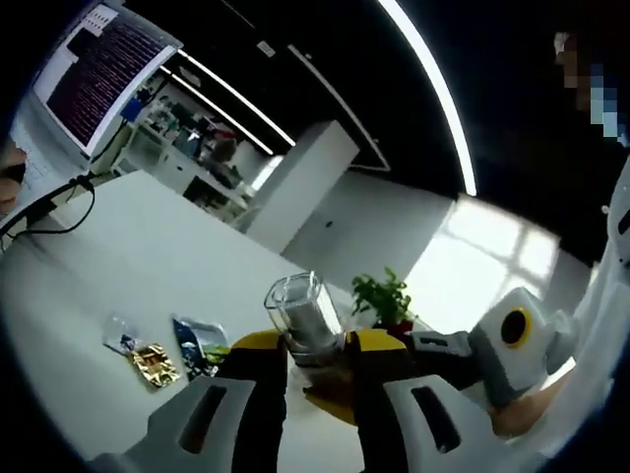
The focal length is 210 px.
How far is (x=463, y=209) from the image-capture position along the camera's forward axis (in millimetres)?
2460

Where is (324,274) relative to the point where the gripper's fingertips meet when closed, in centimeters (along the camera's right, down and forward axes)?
(8.9, 59.3, 327.7)

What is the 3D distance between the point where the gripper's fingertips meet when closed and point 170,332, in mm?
288

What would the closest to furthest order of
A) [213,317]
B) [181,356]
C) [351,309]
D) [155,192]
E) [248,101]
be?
[181,356] < [213,317] < [155,192] < [351,309] < [248,101]

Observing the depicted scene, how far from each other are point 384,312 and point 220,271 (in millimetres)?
843

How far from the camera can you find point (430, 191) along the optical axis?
114.32 inches

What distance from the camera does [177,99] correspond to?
4.06 meters

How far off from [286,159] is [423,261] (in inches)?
101.58

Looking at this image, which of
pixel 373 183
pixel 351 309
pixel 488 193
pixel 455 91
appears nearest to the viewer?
pixel 351 309

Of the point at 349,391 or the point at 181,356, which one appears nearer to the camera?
the point at 349,391

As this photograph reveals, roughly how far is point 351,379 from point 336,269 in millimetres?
3259

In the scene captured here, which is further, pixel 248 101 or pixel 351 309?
pixel 248 101

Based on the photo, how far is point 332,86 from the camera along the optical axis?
231.1 cm

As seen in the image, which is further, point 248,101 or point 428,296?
point 248,101

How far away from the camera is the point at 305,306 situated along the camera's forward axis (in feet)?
0.27

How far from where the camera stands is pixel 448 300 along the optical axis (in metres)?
2.09

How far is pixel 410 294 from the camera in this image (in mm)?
2441

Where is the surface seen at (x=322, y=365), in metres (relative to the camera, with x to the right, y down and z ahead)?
(0.002, 0.065, 0.091)

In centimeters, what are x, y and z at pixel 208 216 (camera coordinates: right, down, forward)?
(-57.4, -9.8, 97.2)

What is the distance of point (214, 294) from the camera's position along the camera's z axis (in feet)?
1.48

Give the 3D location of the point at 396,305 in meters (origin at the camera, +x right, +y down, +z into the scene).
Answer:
(0.413, 0.379, 1.022)

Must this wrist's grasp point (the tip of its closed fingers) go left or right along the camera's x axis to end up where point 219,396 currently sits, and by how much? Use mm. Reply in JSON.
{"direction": "left", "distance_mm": 32}

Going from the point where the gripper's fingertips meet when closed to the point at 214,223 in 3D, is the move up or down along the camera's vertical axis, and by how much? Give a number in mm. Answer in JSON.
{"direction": "up", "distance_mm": 110}

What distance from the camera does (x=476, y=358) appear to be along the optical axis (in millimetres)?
104

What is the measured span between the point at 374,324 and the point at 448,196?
2496 millimetres

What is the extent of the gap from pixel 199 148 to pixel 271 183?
1484mm

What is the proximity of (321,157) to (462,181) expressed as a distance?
2224 mm
